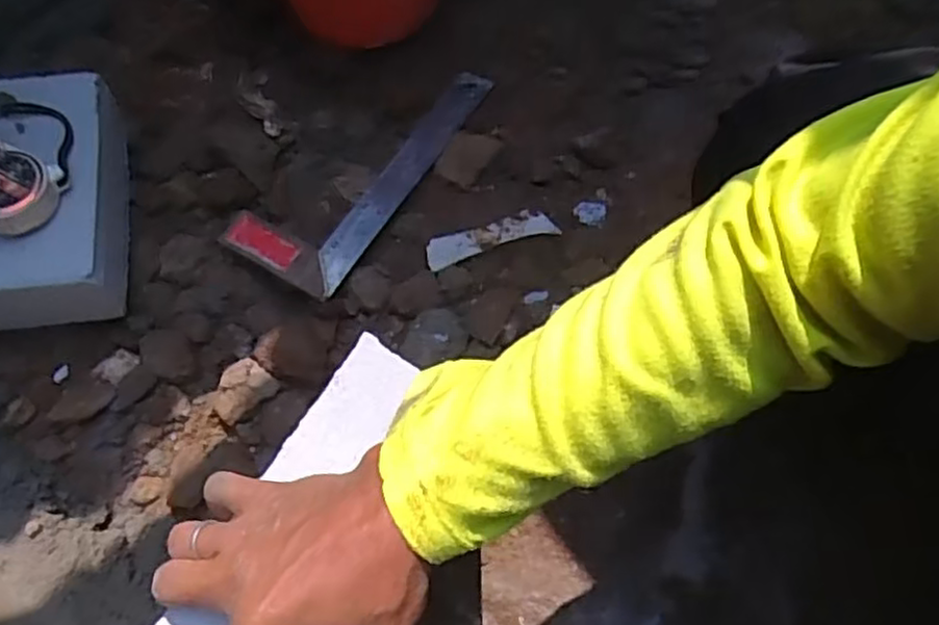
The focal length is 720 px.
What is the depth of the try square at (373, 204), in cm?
70.9
